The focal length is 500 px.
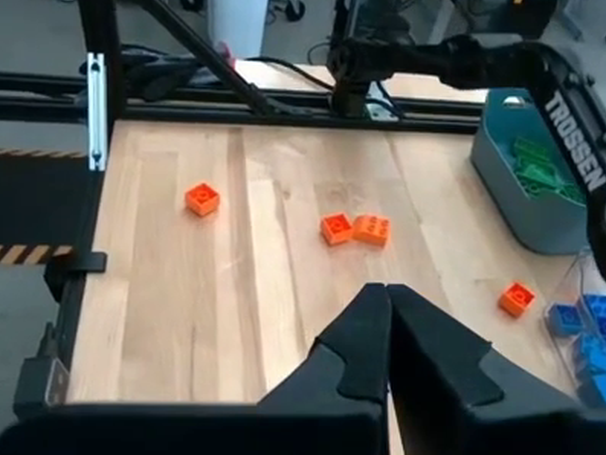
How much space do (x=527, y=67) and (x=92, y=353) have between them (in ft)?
1.63

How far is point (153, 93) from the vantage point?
75.6 centimetres

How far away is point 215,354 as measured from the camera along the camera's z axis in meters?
0.52

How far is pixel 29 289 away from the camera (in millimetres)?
1488

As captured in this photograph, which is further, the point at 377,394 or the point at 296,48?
the point at 296,48

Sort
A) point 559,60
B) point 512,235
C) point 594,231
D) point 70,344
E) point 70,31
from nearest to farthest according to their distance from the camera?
1. point 594,231
2. point 559,60
3. point 70,344
4. point 512,235
5. point 70,31

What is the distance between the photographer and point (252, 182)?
694mm

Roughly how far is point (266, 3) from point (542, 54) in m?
1.94

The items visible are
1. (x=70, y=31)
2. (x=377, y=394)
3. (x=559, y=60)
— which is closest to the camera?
(x=377, y=394)

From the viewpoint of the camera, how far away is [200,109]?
76.3cm

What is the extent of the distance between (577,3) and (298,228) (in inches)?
145.39

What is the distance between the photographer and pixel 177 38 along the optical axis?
2.228ft

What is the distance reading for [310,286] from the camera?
23.33 inches

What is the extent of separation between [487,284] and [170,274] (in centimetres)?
39.5

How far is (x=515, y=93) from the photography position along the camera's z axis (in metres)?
0.77

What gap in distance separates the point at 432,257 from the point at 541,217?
0.15 m

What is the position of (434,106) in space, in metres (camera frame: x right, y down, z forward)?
(0.234, -0.216, 0.859)

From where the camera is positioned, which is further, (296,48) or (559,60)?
(296,48)

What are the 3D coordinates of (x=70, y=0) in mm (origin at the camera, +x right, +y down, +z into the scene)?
(-1140, -1121, 2505)

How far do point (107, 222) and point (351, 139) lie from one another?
0.38m

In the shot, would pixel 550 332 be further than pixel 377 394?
Yes

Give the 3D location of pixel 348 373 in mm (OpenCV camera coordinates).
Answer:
(6, 19, 66)

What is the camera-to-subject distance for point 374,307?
0.09 metres
